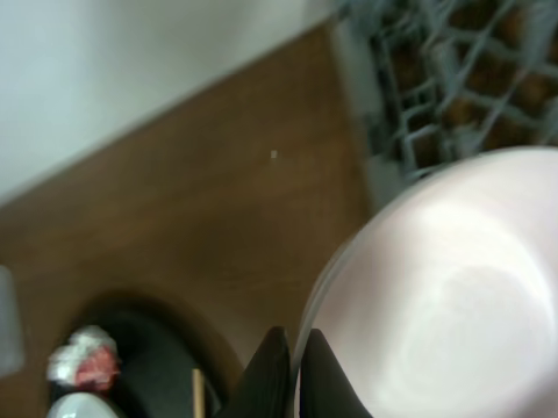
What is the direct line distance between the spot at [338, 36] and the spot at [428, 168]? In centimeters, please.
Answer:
13.0 cm
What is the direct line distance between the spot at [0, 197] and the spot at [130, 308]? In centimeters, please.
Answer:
36.1 cm
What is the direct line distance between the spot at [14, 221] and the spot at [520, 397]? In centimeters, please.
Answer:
80.3 cm
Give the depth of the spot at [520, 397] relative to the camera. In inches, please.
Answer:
4.7 in
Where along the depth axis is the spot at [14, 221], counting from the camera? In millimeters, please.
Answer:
694 mm
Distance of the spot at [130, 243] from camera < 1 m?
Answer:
Yes
